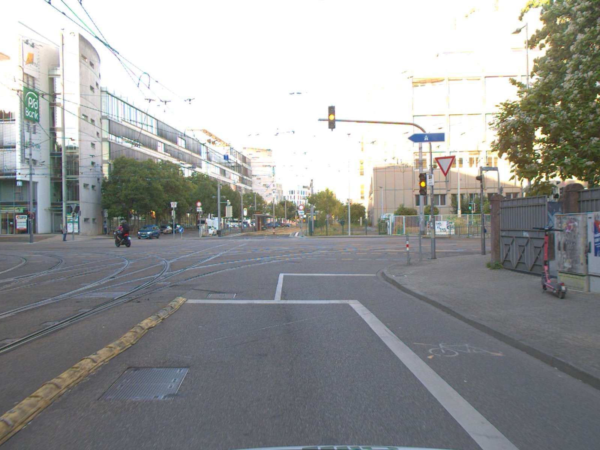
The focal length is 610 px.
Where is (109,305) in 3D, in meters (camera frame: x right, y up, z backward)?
(-3.70, -1.50, -11.88)

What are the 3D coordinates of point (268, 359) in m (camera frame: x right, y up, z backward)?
(-0.36, -1.48, -6.97)

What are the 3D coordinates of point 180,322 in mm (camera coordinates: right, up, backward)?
(-1877, -1465, -9595)

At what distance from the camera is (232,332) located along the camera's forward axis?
8.72 meters

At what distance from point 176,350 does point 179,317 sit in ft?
8.93

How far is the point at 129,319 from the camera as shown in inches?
392

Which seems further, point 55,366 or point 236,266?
point 236,266

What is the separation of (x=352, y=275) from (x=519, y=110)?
788 cm

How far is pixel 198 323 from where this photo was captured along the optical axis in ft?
31.6

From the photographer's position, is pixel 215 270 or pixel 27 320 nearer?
pixel 27 320

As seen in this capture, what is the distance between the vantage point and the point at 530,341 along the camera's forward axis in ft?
24.8

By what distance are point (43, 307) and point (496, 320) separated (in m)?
8.42

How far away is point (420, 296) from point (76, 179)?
243 feet

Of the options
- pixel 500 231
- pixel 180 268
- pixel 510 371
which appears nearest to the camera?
pixel 510 371

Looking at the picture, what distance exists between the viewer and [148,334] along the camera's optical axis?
851 cm

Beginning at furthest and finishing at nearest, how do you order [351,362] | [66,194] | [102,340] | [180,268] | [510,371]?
1. [66,194]
2. [180,268]
3. [102,340]
4. [351,362]
5. [510,371]

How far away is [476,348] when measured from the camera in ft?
25.0

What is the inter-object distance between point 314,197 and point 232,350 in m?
62.9

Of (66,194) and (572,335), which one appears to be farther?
(66,194)

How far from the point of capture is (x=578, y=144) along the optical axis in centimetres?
2120

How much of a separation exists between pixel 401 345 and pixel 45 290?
10.4 metres

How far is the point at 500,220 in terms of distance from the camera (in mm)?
16469

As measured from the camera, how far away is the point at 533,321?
8.81 metres
